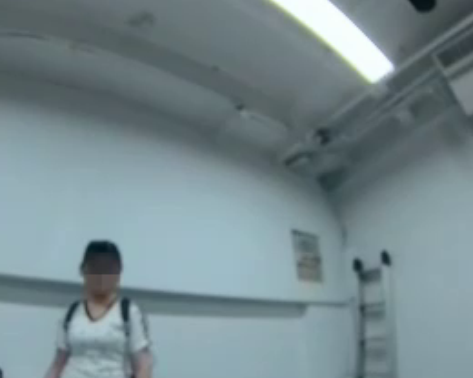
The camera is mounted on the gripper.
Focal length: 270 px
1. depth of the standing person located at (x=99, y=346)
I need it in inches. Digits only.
35.8
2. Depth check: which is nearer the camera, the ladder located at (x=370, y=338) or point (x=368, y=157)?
ladder located at (x=370, y=338)
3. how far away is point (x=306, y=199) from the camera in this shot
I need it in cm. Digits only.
341.8
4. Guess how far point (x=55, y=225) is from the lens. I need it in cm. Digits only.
157.2
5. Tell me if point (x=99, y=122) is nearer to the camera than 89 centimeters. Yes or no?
No
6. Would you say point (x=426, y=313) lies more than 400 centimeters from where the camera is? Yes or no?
No
